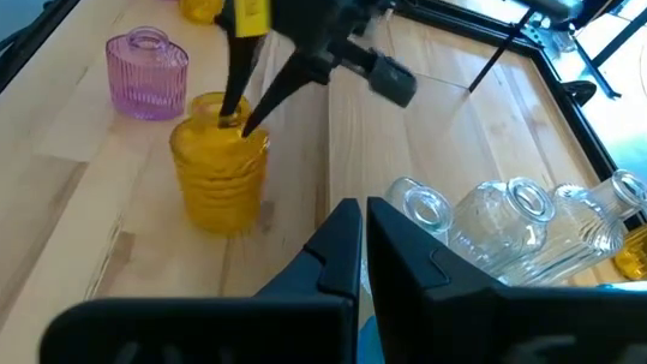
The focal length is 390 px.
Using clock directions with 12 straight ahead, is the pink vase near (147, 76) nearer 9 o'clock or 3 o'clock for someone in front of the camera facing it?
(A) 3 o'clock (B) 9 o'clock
(A)
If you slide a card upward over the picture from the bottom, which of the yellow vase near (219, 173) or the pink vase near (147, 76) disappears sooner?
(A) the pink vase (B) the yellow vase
(B)
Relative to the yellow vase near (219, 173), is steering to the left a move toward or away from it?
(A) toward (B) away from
(A)
